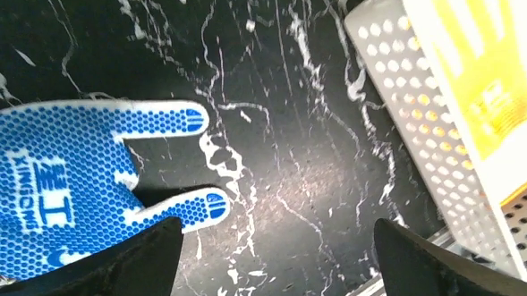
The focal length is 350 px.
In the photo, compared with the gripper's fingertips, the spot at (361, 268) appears lower.
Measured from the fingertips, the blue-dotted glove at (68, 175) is 14.7cm away.
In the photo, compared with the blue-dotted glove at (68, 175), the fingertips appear lower.
